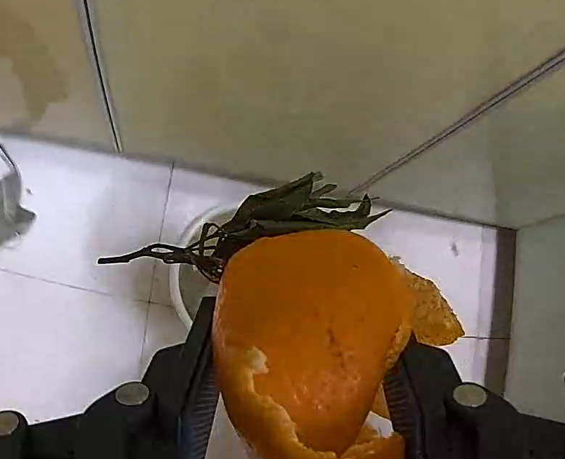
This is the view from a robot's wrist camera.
Operator: Which is further off, the spot at x=320, y=397 or the spot at x=214, y=156?
(a) the spot at x=214, y=156
(b) the spot at x=320, y=397
Robot: (a)
Operator: Which is further off, the spot at x=162, y=134 or the spot at x=380, y=342?
(a) the spot at x=380, y=342
(b) the spot at x=162, y=134
Robot: (b)
Operator: Which is further off, the spot at x=107, y=113 or the spot at x=134, y=327?
(a) the spot at x=134, y=327
(b) the spot at x=107, y=113
Robot: (a)
Operator: Please compute the straight-line distance between the spot at x=320, y=397 and the spot at x=162, y=134.
(a) 38.2 inches
(b) 18.8 inches
Robot: (b)
Operator: Tell me the distance between the spot at x=560, y=163 and the spot at x=134, y=327.
(a) 3.2 inches
(b) 23.1 inches
(c) 11.9 inches
(d) 6.1 inches
Robot: (b)
Operator: Give the depth of the spot at x=560, y=163 relative to the camera.
(a) 3.2 inches
(b) 5.5 inches
(c) 9.7 inches
(d) 16.9 inches
Robot: (d)
Operator: How far off is the spot at x=380, y=342 from the spot at x=107, y=113?
(a) 11.7 inches
(b) 17.9 inches
Robot: (b)
